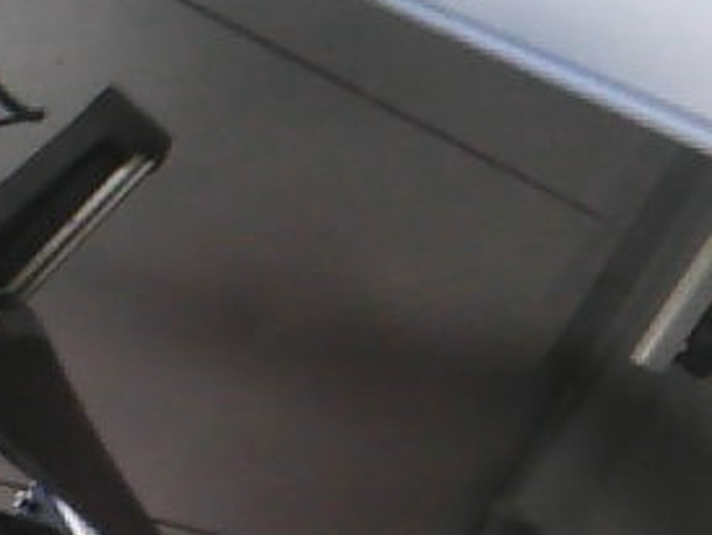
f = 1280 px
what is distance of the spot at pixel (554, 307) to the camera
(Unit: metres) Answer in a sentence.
The spot at pixel (554, 307) sits 1.240 m from the camera.
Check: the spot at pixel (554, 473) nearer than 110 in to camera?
Yes
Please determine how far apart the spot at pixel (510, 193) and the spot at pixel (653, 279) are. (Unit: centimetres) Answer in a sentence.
The distance of the spot at pixel (510, 193) from the spot at pixel (653, 279) is about 20.3 cm.
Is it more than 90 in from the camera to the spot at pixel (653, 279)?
No
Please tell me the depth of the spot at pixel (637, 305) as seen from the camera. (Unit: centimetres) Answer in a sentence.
In this image, the depth of the spot at pixel (637, 305) is roughly 126.9 cm.
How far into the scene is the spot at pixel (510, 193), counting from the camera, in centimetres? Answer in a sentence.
The z-distance from the camera to the spot at pixel (510, 193) is 114.0 cm.
